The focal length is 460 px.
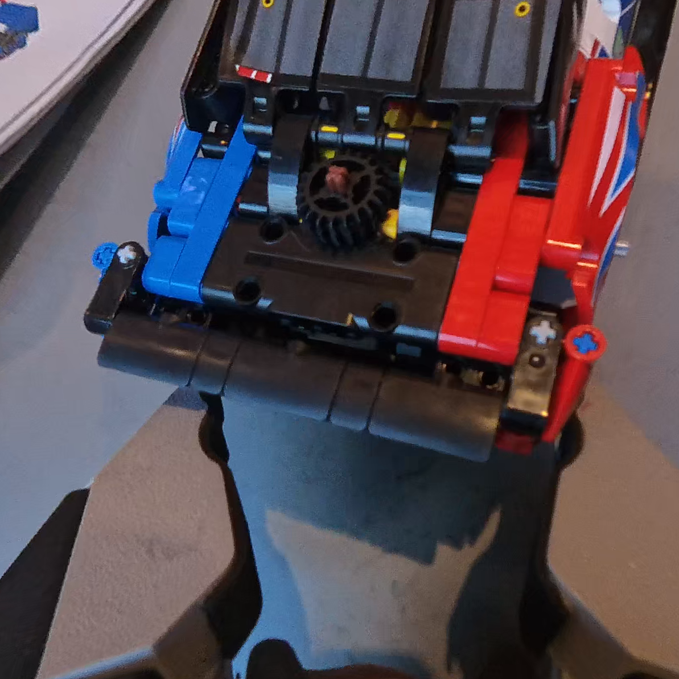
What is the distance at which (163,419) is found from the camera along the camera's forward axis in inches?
4.21

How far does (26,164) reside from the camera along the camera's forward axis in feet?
0.761

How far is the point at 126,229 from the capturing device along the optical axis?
0.215 m

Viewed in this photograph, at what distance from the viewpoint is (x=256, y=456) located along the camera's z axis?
171mm

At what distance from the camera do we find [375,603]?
14.6 cm

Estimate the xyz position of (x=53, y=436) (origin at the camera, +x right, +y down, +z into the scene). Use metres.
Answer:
(-0.105, 0.039, 0.183)

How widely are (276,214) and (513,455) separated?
116 millimetres

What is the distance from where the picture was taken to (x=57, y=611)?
2.56 inches

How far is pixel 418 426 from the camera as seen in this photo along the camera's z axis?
88 mm

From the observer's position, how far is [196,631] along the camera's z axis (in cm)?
6.2

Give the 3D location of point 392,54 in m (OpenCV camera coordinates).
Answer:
(0.012, -0.057, 0.104)

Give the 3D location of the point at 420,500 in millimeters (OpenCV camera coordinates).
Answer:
(30, 59, 157)

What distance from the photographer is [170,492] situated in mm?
85
